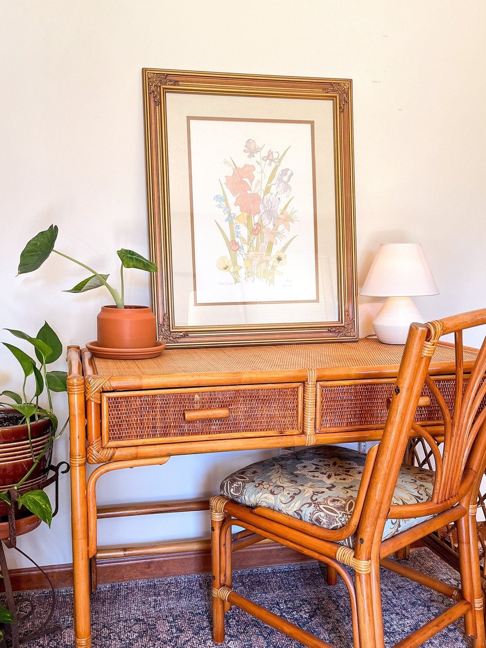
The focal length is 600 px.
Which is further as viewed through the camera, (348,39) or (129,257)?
(348,39)

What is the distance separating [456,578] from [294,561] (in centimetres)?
56

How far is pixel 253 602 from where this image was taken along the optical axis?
1.56 metres

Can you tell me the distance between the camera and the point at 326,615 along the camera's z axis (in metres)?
1.82

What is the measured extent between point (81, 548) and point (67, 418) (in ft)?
2.04

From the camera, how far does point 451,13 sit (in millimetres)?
2174

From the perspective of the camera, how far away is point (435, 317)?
224 centimetres

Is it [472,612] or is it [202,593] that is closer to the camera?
[472,612]

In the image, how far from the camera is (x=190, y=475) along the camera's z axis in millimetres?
2068

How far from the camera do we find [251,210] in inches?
78.9

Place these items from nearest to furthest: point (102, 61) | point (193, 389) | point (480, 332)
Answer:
point (193, 389) < point (102, 61) < point (480, 332)

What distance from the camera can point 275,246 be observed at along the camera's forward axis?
2.02m

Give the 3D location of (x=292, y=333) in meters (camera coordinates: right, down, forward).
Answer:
(0.16, 0.03, 2.00)

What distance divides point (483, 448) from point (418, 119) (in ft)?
3.96

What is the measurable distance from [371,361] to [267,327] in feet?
1.41

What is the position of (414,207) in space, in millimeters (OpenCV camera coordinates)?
(602, -407, 2187)

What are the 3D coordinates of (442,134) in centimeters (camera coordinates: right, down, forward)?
(70, -66, 220)

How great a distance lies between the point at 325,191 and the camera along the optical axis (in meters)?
2.06

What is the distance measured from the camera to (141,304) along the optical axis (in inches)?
77.9

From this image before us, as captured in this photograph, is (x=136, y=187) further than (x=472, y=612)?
Yes

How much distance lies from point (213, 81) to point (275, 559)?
1.64 meters

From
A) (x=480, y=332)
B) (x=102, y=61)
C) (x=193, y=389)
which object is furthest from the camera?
(x=480, y=332)

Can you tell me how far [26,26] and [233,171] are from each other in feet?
2.46
